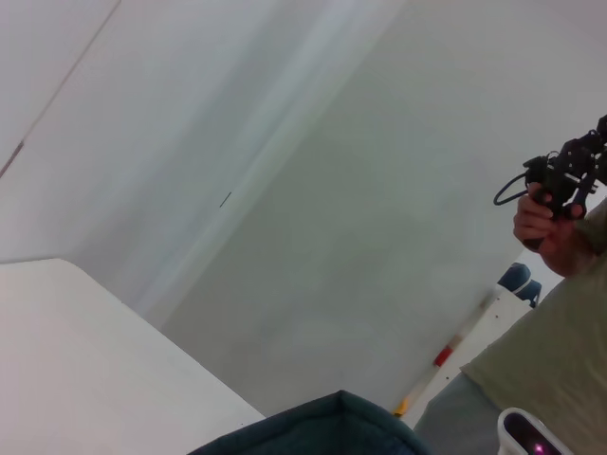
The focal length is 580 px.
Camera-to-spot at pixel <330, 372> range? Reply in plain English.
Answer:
I'd estimate 1.63 metres.
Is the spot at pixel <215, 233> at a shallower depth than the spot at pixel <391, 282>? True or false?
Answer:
true
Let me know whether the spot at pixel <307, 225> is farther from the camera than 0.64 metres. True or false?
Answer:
true
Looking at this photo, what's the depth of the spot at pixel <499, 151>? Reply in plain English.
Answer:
Its depth is about 1.56 metres.
